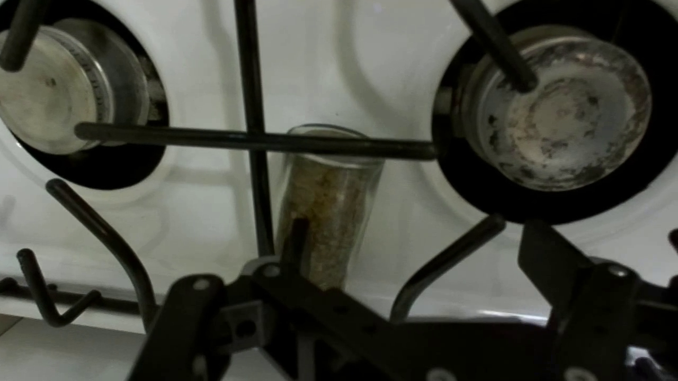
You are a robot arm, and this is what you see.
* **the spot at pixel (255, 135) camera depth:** 0.136 meters
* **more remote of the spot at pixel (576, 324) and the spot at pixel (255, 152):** The spot at pixel (255, 152)
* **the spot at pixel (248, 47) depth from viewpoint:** 0.129 meters
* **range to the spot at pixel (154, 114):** 0.210 meters
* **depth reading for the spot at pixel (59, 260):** 0.247 meters
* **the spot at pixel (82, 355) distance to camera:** 0.283 meters
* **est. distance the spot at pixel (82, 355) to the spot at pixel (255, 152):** 0.249 meters
